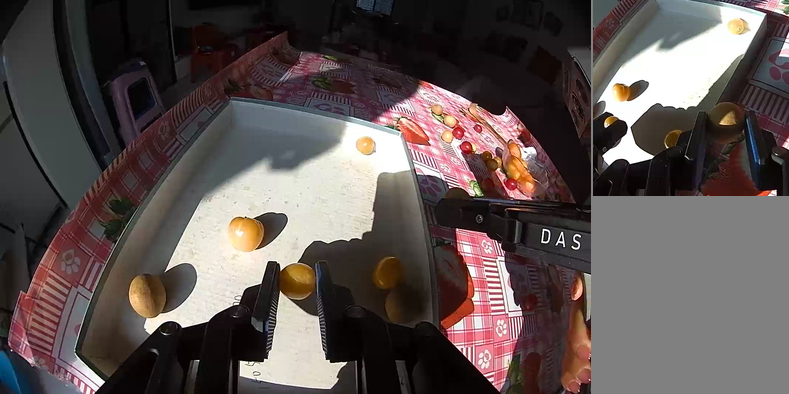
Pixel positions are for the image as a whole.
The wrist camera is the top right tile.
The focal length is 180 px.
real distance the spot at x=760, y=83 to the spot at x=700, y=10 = 0.14 meters
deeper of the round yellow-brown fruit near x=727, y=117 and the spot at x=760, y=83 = the spot at x=760, y=83
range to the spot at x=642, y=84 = 0.24 meters
